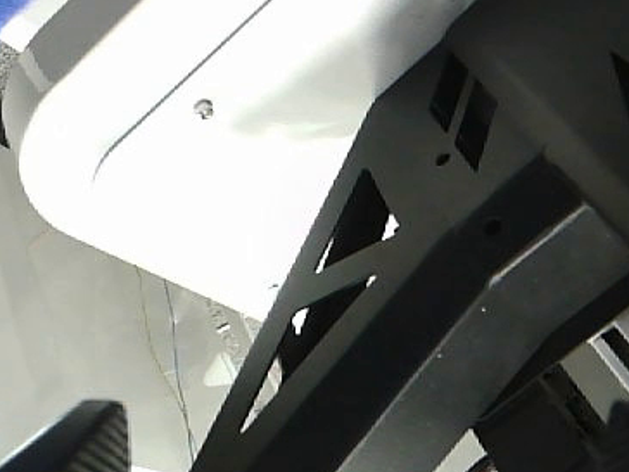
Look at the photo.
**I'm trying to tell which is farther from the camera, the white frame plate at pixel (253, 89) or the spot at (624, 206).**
The white frame plate at pixel (253, 89)

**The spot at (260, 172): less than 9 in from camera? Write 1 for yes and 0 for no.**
0

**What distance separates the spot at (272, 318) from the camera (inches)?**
14.3 in

